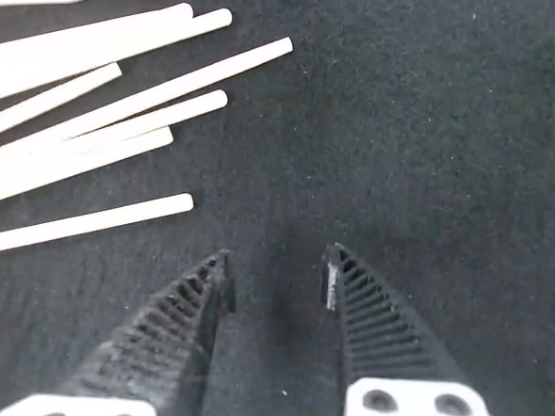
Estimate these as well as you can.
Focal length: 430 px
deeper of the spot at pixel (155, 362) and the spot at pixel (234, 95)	The spot at pixel (234, 95).
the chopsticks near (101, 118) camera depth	0.148m.
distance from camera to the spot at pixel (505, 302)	0.146m.
